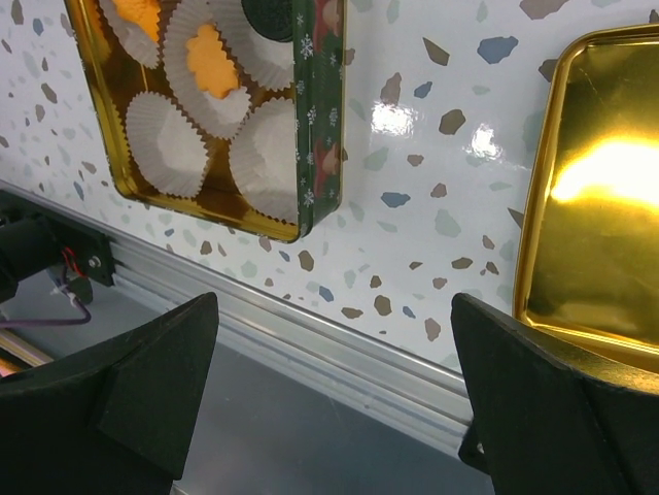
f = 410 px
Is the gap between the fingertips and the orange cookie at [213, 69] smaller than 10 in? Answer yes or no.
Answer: yes
